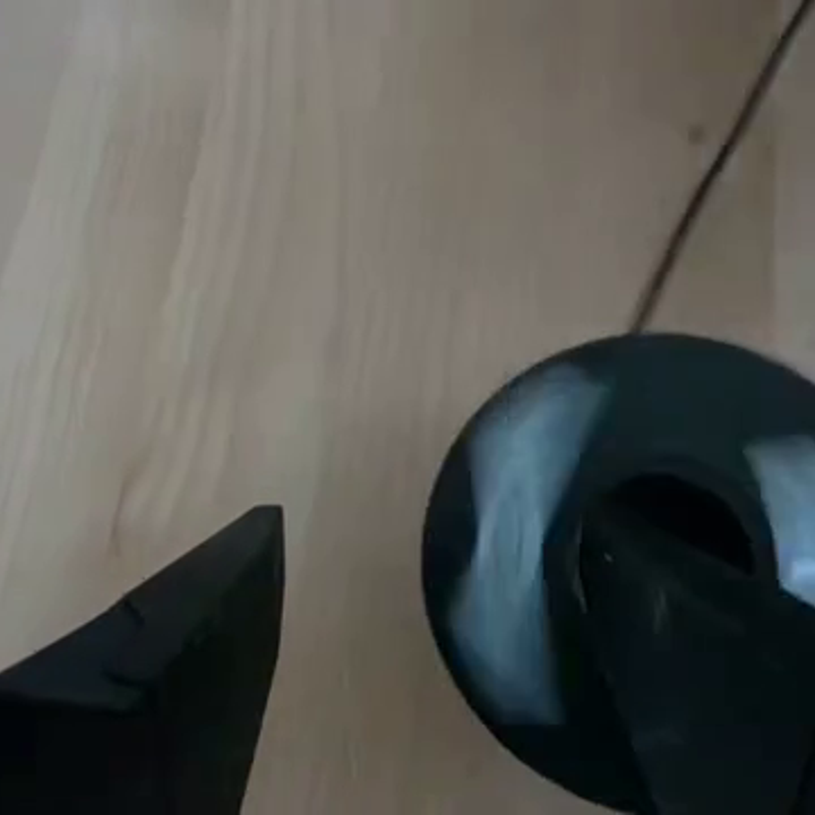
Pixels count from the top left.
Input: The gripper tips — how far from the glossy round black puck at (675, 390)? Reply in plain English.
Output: roughly 0.042 meters
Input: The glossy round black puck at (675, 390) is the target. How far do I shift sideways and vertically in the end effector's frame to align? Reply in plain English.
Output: It's 0.036 meters right and 0.021 meters up in the gripper's frame.
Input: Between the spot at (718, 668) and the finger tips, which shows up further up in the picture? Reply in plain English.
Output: The finger tips are further up in the picture.
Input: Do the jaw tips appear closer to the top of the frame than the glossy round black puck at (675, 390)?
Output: No.
